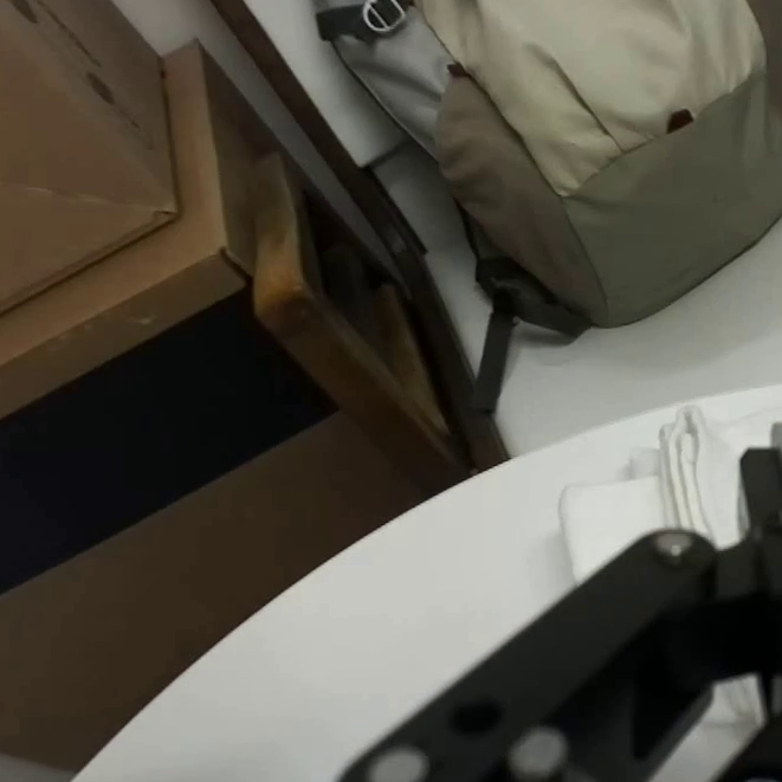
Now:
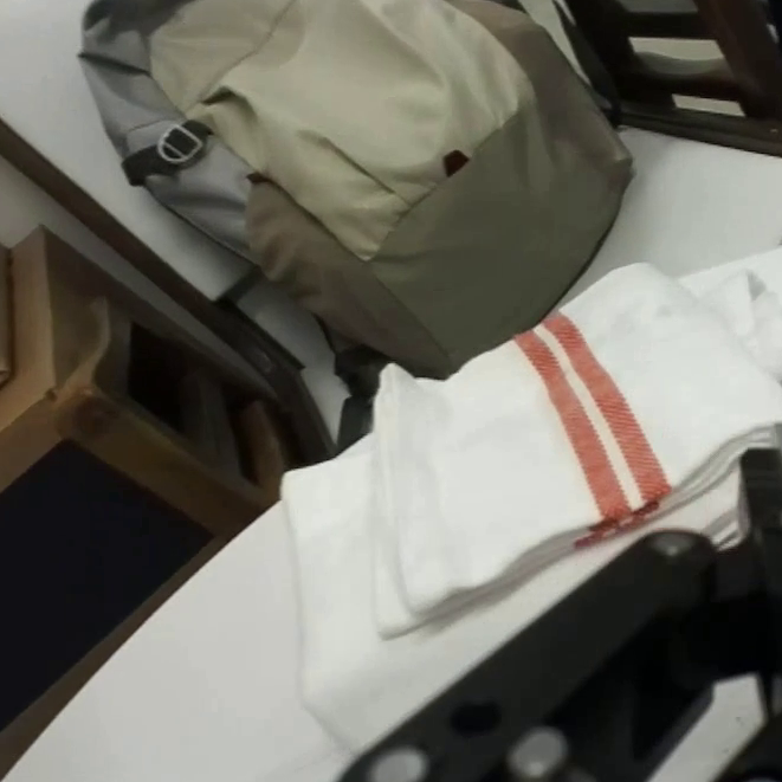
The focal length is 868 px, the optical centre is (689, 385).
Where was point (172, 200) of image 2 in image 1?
[358, 65]
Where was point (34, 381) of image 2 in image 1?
[205, 232]
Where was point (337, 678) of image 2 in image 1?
hidden
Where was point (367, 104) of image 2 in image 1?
[598, 29]
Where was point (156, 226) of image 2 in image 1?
[327, 81]
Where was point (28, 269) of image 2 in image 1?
[186, 90]
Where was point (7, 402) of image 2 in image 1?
[175, 250]
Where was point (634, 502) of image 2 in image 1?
out of view
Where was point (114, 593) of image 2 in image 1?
[226, 450]
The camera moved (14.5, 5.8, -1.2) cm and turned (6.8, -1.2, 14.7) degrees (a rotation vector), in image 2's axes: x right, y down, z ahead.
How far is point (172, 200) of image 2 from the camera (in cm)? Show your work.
Same point in image 1: (358, 65)
Lens distortion: small
Corrected for the turn = (358, 65) rotated by (-6.8, 1.2, -14.7) degrees = (333, 266)
Parallax in x = 333 − 172 = 161 px
Pixels from centre = 333 − 689 = -356 px
Depth = (focal length × move right − pixels from centre × move ahead) / parallax = (868 × 14.5 − (-356) × (-1.2)) / 161 = (12586 − 427.2) / 161 = 12158.8 / 161 = 75.5 cm
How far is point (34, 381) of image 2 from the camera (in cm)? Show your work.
Same point in image 1: (205, 232)
Lens distortion: small
Corrected for the turn = (205, 232) rotated by (-6.8, 1.2, -14.7) degrees = (221, 459)
Parallax in x = 221 − 34 = 187 px
Pixels from centre = 221 − 689 = -468 px
Depth = (focal length × move right − pixels from centre × move ahead) / parallax = (868 × 14.5 − (-468) × (-1.2)) / 187 = (12586 − 561.6) / 187 = 12024.4 / 187 = 64.3 cm
